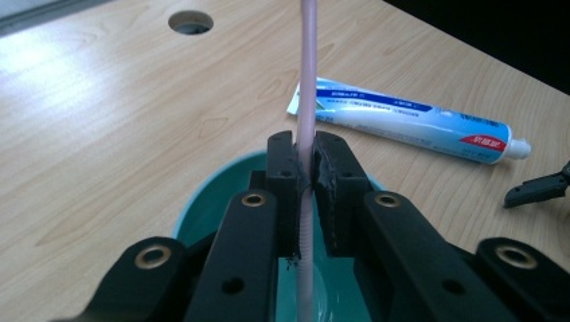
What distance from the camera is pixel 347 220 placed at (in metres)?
0.084

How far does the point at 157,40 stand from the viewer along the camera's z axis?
0.302m

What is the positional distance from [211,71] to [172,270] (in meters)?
0.260

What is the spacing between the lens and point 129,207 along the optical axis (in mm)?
200

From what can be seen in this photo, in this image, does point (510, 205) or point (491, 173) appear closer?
point (510, 205)

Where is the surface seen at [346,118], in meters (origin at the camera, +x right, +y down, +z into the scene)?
(0.054, -0.038, 0.257)

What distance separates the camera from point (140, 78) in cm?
26.9

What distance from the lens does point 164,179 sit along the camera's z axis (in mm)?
216

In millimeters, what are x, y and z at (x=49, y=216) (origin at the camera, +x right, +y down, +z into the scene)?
(-154, 36, 189)

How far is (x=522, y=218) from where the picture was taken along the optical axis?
24.2 cm

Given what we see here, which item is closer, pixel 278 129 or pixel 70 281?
pixel 70 281

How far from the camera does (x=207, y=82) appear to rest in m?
0.279

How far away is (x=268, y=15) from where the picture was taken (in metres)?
0.358

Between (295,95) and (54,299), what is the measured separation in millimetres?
231

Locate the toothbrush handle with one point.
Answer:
[307, 101]

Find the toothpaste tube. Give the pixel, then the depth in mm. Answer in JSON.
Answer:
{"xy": [409, 121], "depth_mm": 250}

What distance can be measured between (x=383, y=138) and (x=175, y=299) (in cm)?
24.6

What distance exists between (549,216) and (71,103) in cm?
41.5

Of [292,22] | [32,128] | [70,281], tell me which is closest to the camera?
[70,281]
